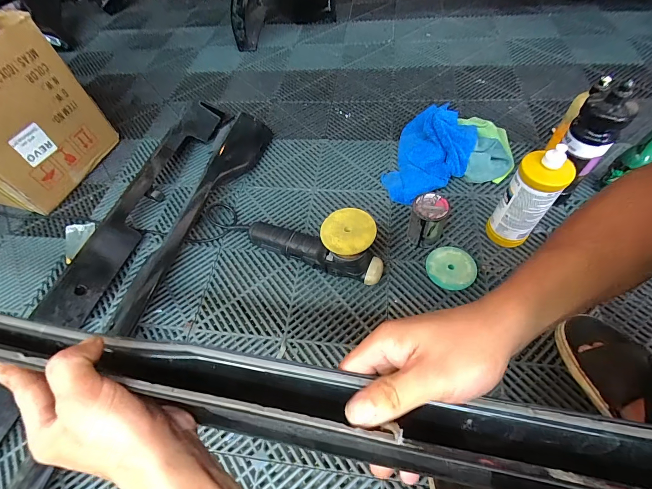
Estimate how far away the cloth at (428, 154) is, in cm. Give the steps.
Opposite edges: (447, 103), (401, 204)
Physical size ≈ 28.9 cm
Apparent size = √((447 - 401)² + (204 - 103)²) = 111 px
Focal length ≈ 320 px
Depth = focal length · physical size / apparent size = 320 · 28.9 / 111 = 83.3 cm
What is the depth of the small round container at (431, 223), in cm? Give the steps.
Opposite edges: (428, 192), (428, 246)
Physical size ≈ 11.9 cm
Apparent size = 246 - 192 = 54 px
Depth = focal length · physical size / apparent size = 320 · 11.9 / 54 = 70.5 cm
